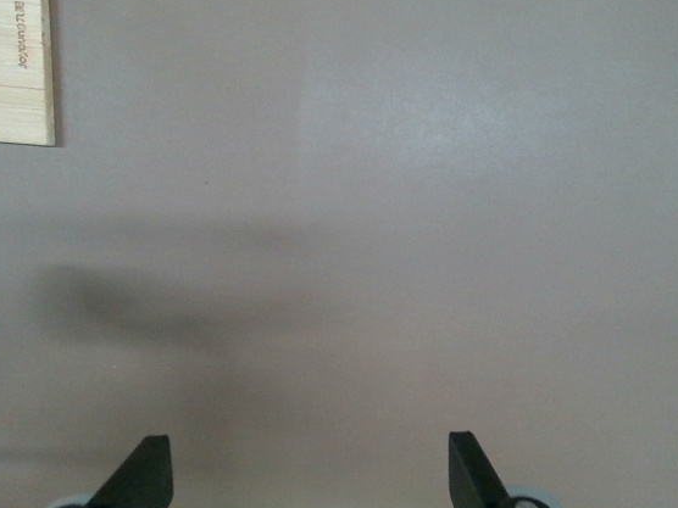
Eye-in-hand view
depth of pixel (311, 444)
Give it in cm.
64.4 centimetres
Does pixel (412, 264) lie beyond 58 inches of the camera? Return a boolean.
false
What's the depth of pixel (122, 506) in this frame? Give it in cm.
11.6 centimetres
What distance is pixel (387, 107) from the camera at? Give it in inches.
22.0 inches
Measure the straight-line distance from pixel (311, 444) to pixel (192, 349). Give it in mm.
209 millimetres
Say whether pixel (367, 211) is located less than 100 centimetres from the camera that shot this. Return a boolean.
true
